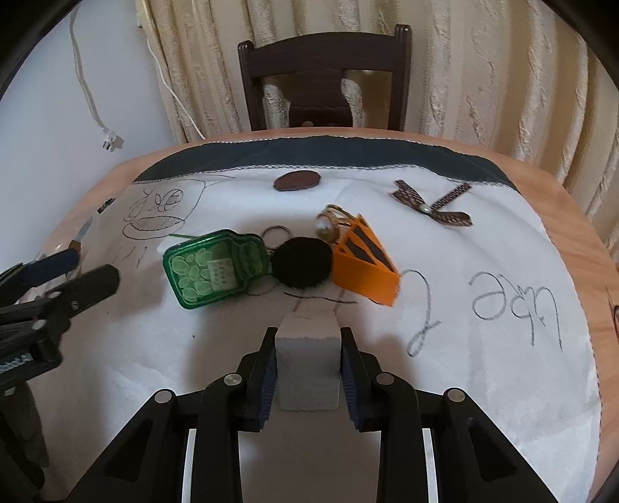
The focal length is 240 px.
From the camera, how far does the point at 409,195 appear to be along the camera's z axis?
0.189 metres

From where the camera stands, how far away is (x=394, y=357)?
0.118 m

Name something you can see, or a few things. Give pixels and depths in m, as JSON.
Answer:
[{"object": "striped bow", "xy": [447, 216], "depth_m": 0.175}, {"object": "orange wedge", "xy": [365, 271], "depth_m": 0.128}, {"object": "green keychain", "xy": [214, 269], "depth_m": 0.136}, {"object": "black pompom", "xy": [302, 262], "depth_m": 0.152}, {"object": "white cloth", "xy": [464, 348], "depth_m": 0.113}, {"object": "white block", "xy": [308, 372], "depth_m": 0.102}]

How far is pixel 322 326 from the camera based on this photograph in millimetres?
111

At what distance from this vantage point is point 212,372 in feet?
0.396

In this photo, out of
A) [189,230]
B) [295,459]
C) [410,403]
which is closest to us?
[410,403]

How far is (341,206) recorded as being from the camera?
196mm

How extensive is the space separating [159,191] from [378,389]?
0.338 meters

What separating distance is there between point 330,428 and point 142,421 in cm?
8.4

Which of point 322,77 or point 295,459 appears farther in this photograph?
point 322,77

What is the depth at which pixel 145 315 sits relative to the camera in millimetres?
148

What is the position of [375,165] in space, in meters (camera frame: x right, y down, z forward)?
(0.073, -0.123, 0.245)

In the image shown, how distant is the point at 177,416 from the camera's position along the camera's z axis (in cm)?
6.1

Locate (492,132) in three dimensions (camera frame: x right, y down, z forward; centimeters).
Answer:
(46.1, -35.7, 39.3)

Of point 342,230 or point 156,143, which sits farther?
point 156,143

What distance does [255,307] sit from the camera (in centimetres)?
14.6

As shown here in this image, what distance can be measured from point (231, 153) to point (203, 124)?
49.9 cm

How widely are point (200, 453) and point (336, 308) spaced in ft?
0.360
